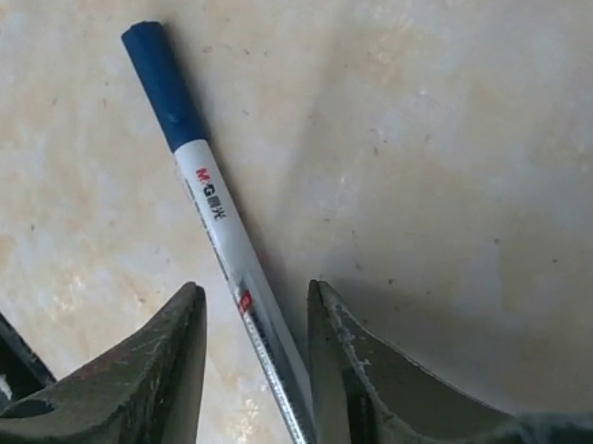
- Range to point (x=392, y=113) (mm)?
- That's 134mm.
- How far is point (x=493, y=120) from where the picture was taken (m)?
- Depth: 0.121m.
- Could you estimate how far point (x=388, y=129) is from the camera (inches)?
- 5.3in from the camera.
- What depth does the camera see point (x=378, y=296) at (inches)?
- Roughly 5.6in.
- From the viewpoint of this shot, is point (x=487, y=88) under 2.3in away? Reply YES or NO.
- NO
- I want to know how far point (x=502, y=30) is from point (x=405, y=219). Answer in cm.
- Best guess: 4.5cm.
